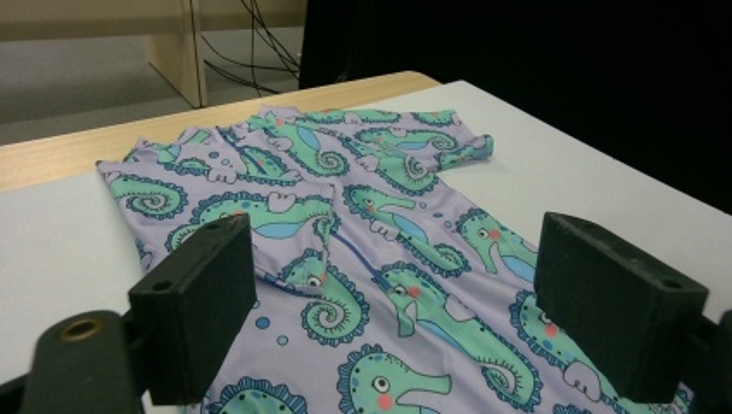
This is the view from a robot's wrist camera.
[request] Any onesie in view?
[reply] yes
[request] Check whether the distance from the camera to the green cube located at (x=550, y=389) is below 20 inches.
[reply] I don't see a green cube.
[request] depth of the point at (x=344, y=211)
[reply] The depth is 11.8 inches.
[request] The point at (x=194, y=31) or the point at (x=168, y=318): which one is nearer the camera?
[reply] The point at (x=168, y=318) is nearer.
